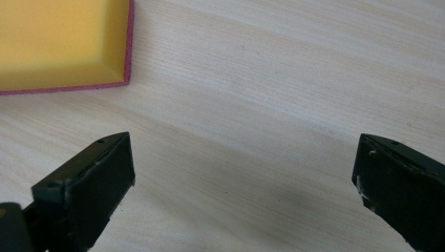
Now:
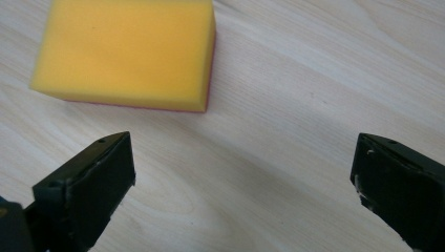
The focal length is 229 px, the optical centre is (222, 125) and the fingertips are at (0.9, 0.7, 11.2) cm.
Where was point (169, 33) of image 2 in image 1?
out of view
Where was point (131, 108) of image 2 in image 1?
[46, 93]
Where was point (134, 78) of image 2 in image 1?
[26, 47]
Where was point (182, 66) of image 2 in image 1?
[79, 27]
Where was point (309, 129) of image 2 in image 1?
[243, 83]
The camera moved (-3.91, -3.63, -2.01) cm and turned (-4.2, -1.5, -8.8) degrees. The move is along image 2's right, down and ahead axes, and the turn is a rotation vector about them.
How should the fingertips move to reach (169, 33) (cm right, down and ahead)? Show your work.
In image 1: out of view, so can't triangulate
Depth by eye ≈ 14.1 cm
Right of the camera = (x - centre x) · depth / focal length = (169 - 222) · 14.1 / 229 = -3.3 cm
Down from the camera = (y - centre y) · depth / focal length = (33 - 125) · 14.1 / 229 = -5.7 cm
From the fingertips = (right, down, depth) - fingertips = (-3.3, -5.7, 14.1) - (0.9, 0.7, 11.2) = (-4.2, -6.4, 2.9) cm
Between the fingers? no
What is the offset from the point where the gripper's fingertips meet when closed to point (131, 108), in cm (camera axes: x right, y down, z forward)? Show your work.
In image 1: (46, 93)
Lens distortion: small
With the camera's turn undone = (46, 93) rotated by (4.2, 1.5, 8.8) degrees = (61, 50)
Disparity in x = 61 - 131 = -70 px
Pixels from centre = 61 - 222 = -161 px
Depth = (focal length · move right - pixels from centre · move ahead) / disparity = (229 · (-3.91) - (-161) · (-2.01)) / (-70) = (-895.39 - 323.61) / (-70) = -1219 / (-70) = 17.4 cm
Right of the camera = (x - centre x) · depth / focal length = (131 - 222) · 17.4 / 229 = -6.9 cm
Down from the camera = (y - centre y) · depth / focal length = (108 - 125) · 17.4 / 229 = -1.3 cm
From the fingertips = (right, down, depth) - fingertips = (-6.9, -1.3, 17.4) - (0.9, 0.7, 11.2) = (-7.8, -2.0, 6.2) cm
Between the fingers? no
